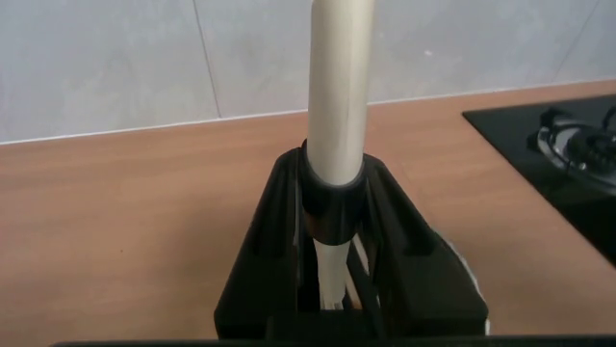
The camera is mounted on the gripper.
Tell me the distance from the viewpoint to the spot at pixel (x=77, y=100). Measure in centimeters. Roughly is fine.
59 centimeters from the camera.

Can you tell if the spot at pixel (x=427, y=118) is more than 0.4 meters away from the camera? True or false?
True.

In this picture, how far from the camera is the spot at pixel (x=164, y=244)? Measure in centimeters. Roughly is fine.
Somewhere near 43 centimeters.

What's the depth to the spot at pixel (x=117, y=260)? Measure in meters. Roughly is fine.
0.41 meters.

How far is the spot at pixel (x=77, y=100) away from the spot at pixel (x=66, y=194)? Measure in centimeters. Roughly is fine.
Straight line: 21 centimeters.

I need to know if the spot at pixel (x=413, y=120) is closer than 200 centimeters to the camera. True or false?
True.

